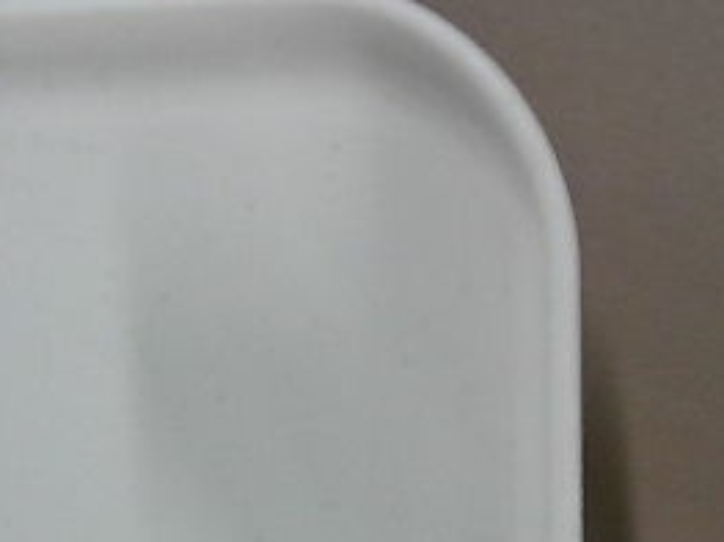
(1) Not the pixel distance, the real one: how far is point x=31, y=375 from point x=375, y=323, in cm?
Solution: 5.8 cm
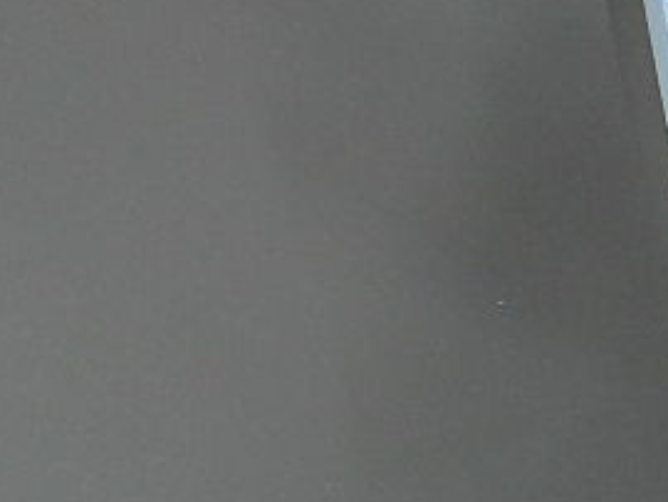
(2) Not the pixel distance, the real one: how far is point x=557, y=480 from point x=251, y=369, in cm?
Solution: 9.6 cm
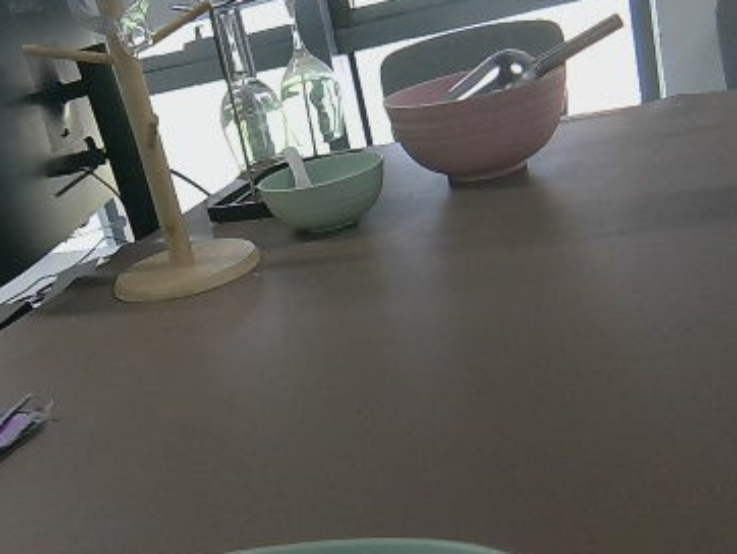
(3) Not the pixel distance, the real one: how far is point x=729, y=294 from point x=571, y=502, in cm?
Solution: 24.7 cm
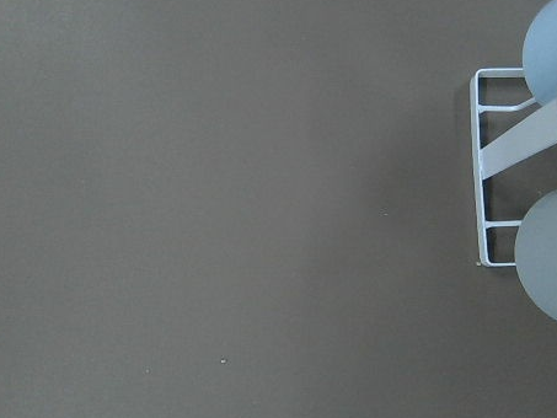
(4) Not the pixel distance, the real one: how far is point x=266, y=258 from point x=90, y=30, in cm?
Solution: 20.5 cm
